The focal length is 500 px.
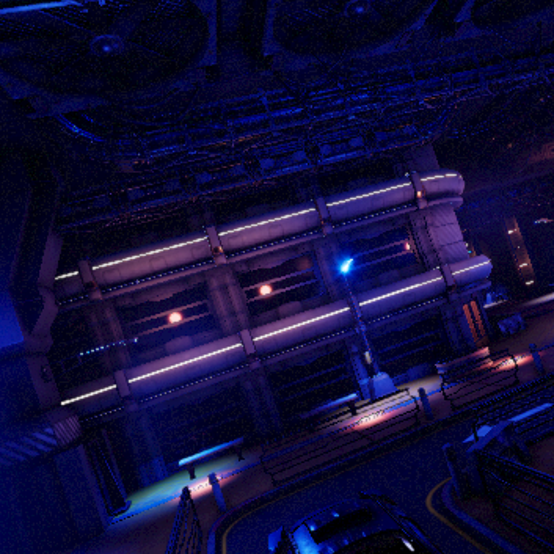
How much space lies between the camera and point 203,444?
72.0 feet

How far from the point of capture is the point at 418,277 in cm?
2284

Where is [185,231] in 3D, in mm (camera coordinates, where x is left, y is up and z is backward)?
(3762, 1910, -23009)

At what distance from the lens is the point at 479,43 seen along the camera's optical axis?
19.7 metres

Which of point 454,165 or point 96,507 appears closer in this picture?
point 96,507

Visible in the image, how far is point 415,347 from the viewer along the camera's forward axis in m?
23.5

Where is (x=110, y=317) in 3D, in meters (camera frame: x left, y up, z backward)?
(6.58, -1.76, -21.84)

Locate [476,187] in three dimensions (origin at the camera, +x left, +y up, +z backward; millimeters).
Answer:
(-13823, 6105, -33130)

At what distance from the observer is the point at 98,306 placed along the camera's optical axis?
21923 mm

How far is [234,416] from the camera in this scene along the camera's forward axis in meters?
22.2

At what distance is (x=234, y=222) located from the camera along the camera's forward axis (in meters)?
22.4

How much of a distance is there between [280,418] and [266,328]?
401 centimetres

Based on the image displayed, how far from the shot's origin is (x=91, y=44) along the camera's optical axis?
1221 cm

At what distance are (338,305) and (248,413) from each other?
616cm

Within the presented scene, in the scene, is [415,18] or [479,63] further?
[479,63]

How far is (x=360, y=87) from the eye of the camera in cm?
1663

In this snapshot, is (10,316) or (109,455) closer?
(10,316)

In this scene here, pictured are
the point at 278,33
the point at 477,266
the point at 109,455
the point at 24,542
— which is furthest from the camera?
the point at 477,266

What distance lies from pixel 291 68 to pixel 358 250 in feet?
34.6

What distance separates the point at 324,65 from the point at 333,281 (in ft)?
33.8

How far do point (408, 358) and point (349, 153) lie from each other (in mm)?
9986

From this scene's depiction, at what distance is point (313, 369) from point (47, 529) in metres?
11.4

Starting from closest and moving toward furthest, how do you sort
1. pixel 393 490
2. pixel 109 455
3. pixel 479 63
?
pixel 393 490 → pixel 479 63 → pixel 109 455
